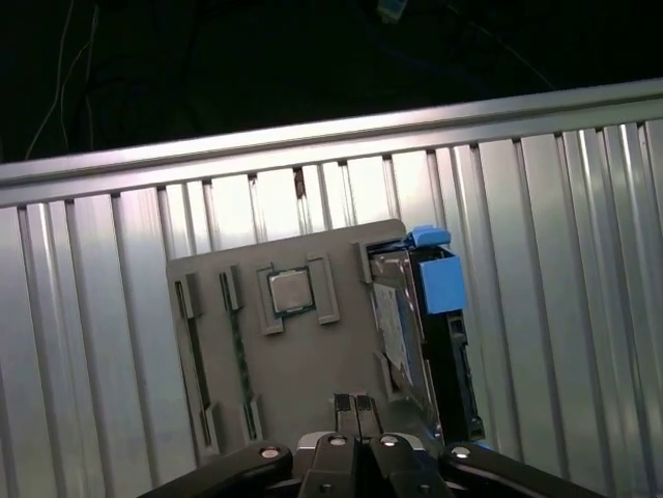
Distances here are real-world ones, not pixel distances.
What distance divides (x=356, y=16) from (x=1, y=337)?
3.893 feet

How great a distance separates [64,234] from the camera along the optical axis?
349 millimetres

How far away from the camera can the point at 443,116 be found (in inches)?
14.30

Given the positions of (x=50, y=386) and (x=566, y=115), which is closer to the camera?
(x=50, y=386)

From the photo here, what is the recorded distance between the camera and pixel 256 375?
34.7 centimetres

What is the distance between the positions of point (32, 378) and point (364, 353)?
283 millimetres

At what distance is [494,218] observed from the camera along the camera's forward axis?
36.7 cm

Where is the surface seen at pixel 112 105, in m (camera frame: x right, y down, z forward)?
(-0.630, -0.429, 1.167)

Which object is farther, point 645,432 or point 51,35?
point 51,35

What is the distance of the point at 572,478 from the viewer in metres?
0.365

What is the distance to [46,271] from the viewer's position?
1.139ft

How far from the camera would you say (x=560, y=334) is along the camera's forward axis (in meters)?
0.367

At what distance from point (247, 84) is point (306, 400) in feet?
3.432

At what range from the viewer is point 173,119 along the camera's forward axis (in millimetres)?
1166

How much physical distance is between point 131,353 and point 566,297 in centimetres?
38.8

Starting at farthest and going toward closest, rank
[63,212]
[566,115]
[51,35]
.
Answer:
[51,35]
[566,115]
[63,212]

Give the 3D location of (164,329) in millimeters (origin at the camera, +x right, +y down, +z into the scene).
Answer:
(-144, 64, 352)

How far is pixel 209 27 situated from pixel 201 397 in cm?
115.7

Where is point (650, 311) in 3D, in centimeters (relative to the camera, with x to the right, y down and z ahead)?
(29.2, 5.2, 37.1)

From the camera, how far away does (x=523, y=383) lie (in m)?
0.365

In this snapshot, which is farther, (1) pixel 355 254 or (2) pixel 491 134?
(2) pixel 491 134

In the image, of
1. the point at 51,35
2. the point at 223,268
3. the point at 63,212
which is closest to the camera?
the point at 223,268

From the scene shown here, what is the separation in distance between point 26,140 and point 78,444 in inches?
45.79
